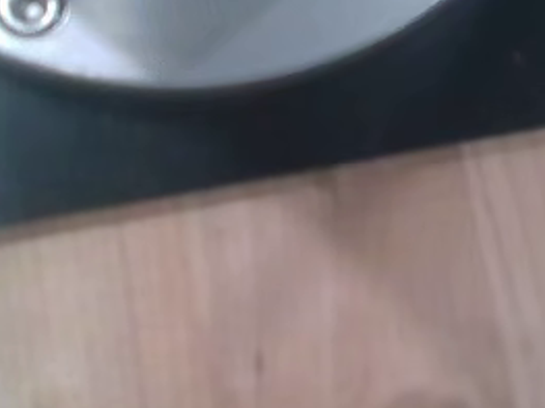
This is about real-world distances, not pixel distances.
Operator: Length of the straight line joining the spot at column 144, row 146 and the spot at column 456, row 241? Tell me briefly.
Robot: Best guess: 5.0 centimetres.
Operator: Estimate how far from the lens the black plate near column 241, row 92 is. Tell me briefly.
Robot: It's 16.5 centimetres away.
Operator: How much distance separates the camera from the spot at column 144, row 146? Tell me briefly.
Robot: Around 16.6 centimetres.
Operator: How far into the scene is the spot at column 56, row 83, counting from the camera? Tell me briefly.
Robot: Maybe 17.3 centimetres.
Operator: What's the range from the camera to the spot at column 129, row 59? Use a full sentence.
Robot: The camera is 16.4 centimetres from the spot at column 129, row 59.
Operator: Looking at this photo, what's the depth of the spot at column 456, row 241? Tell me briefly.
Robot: 18.6 centimetres, roughly.
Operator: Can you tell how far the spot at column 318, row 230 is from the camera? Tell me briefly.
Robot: Estimated at 18.6 centimetres.
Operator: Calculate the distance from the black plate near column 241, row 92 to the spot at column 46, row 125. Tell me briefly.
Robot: They're about 2.8 centimetres apart.
